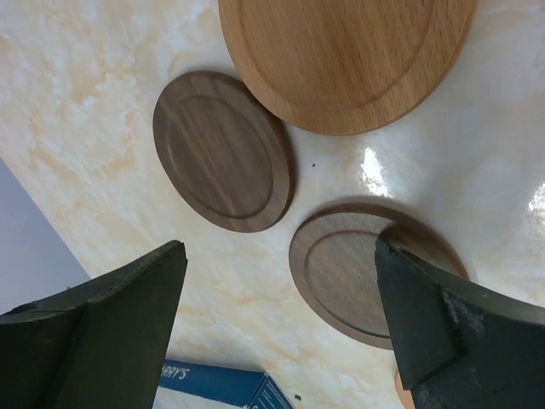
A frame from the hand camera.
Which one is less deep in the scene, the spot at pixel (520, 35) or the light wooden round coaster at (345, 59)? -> The spot at pixel (520, 35).
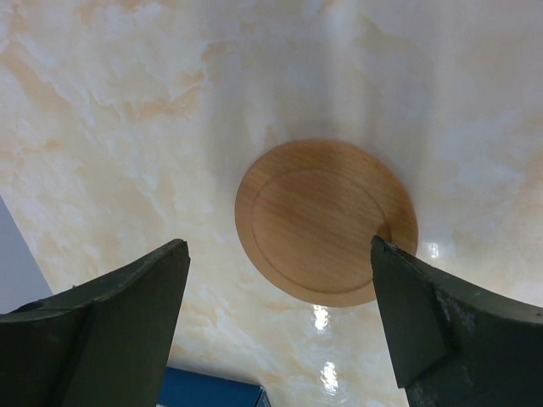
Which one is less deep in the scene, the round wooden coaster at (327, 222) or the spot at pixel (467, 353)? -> The spot at pixel (467, 353).
